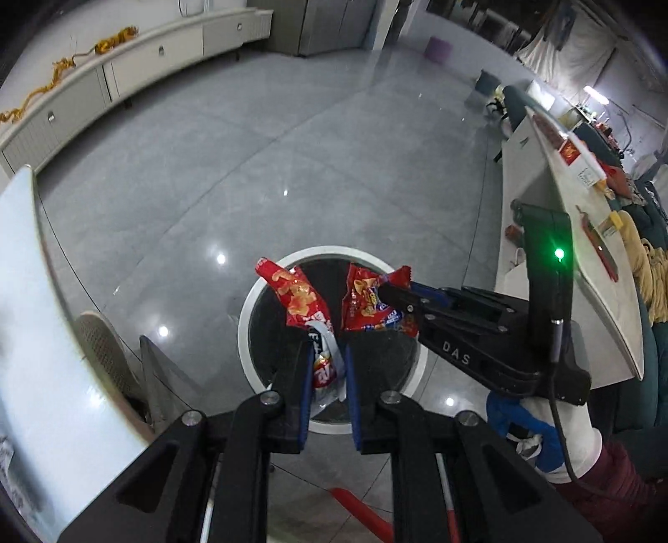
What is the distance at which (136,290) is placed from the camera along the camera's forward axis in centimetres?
51.1

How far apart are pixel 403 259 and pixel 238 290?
442mm

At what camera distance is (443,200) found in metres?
0.841

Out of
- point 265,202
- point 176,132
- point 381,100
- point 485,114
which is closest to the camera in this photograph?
point 265,202

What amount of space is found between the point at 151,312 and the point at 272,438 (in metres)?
0.598

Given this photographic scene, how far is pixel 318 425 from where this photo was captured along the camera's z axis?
0.842 ft

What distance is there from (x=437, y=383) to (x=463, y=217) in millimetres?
595

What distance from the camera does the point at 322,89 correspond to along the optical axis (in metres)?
1.060

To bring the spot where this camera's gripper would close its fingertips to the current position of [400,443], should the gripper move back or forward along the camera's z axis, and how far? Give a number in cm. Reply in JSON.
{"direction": "back", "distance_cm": 7.3}

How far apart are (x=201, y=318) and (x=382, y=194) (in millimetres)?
640

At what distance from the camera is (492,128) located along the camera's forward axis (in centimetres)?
140.4

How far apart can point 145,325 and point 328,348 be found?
0.572 m

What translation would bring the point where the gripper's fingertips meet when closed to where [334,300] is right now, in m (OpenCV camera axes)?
(0.005, -0.007, 0.250)

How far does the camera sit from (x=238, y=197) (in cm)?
67.4

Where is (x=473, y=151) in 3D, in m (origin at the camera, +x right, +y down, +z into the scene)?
(0.766, -0.695, 1.096)

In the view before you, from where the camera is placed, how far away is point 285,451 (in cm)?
6.6

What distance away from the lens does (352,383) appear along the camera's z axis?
89 millimetres

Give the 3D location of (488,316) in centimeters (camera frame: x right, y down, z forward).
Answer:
(12.0, 2.7, 16.8)

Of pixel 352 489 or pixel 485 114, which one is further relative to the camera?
pixel 485 114

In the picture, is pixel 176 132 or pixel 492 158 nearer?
pixel 176 132

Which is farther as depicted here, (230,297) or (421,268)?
(421,268)

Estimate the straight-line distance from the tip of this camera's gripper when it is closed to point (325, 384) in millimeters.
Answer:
20

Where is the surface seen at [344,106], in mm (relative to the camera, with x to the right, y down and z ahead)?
(63, -817, 1001)

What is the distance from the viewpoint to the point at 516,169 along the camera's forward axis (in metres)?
0.752

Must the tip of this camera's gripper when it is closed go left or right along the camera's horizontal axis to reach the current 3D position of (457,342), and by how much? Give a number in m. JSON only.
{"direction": "right", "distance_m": 0.075}

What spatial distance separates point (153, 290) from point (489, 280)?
984mm

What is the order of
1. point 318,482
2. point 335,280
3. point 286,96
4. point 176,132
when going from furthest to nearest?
point 286,96, point 176,132, point 318,482, point 335,280
